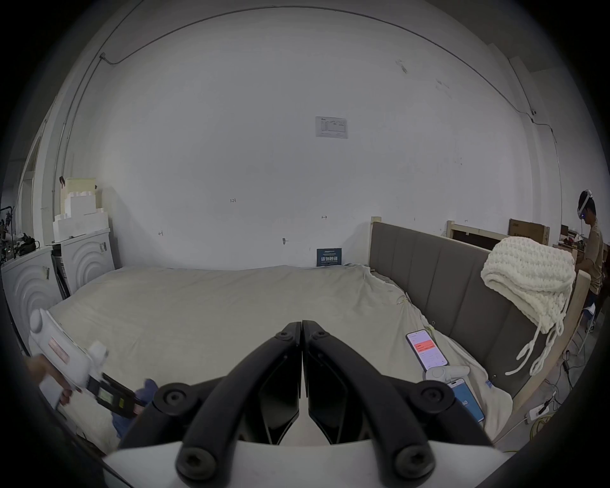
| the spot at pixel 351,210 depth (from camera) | 121.2 centimeters. |
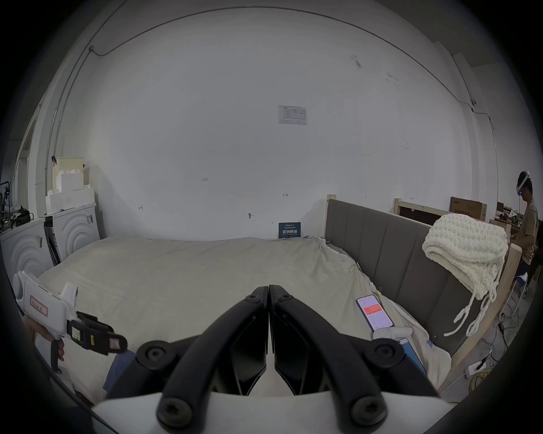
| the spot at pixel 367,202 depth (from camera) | 129.8 centimeters. |
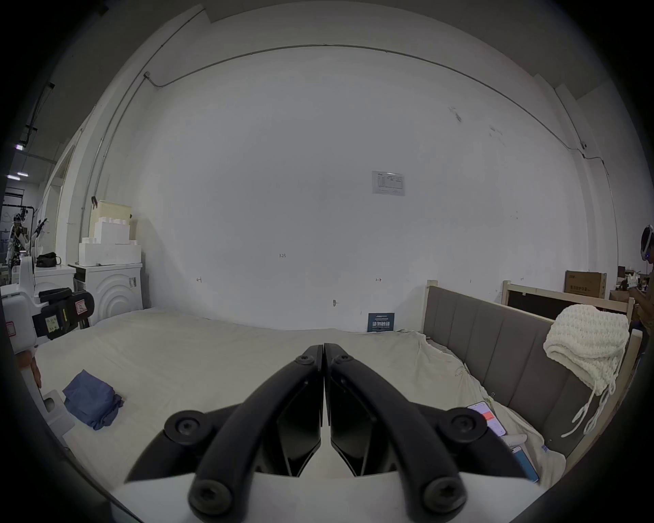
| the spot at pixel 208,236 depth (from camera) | 121.1 centimeters. |
